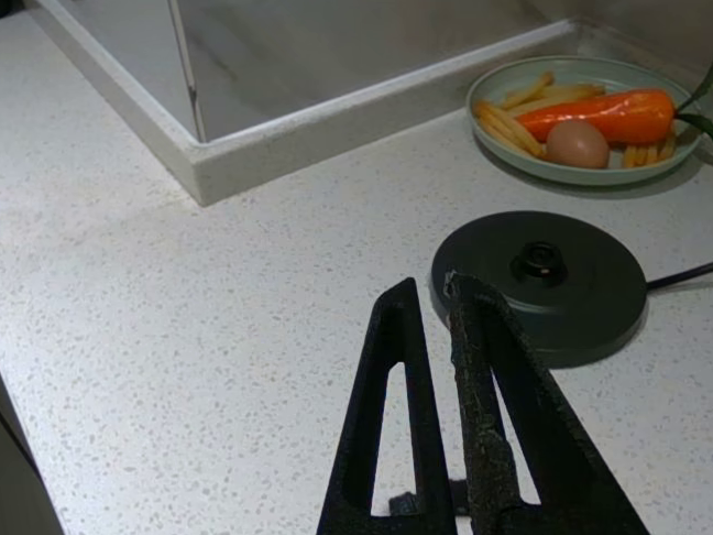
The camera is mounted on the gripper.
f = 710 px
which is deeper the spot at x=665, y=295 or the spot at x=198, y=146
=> the spot at x=198, y=146
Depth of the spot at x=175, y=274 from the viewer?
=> ~19.8 inches
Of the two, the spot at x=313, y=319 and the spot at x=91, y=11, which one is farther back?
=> the spot at x=91, y=11
